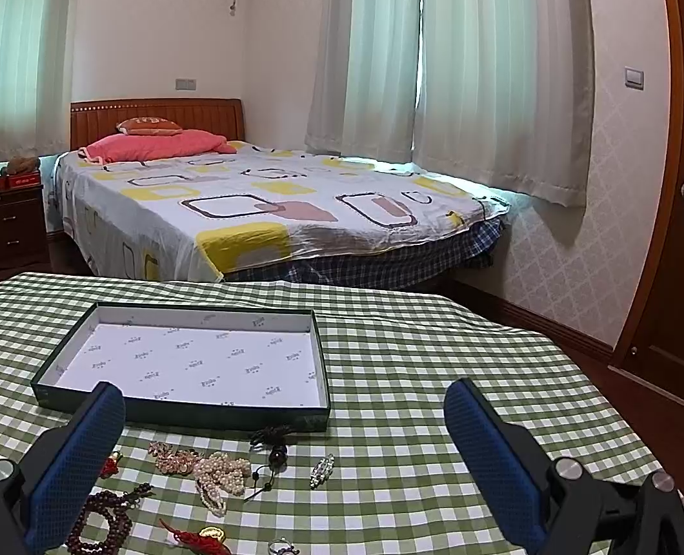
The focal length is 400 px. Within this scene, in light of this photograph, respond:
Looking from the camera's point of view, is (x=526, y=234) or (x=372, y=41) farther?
(x=372, y=41)

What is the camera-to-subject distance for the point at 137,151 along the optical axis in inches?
77.38

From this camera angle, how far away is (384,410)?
1.428 feet

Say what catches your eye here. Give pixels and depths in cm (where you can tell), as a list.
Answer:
- small clip [322, 470]: 33.7 cm
- pearl string [215, 474]
- ring [283, 554]
- red knot charm [199, 539]: 23.9 cm
- bead bracelet [101, 528]

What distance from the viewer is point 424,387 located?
0.484 m

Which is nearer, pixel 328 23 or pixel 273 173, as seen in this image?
pixel 273 173

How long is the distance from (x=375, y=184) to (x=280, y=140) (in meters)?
1.420

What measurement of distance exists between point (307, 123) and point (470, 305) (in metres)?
1.543

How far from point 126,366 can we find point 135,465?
6.64 inches

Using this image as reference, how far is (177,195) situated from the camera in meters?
1.056

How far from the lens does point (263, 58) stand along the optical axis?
8.679ft

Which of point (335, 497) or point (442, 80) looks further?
point (442, 80)

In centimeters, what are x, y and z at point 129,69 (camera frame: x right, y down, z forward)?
(-143.3, -147.9, 220.0)

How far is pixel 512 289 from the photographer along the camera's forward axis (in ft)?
5.846

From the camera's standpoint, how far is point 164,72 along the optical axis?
7.904ft

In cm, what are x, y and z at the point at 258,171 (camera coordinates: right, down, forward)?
(-35.5, -46.1, 164.9)

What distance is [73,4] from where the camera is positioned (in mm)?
1599

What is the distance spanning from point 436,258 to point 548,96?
0.884m
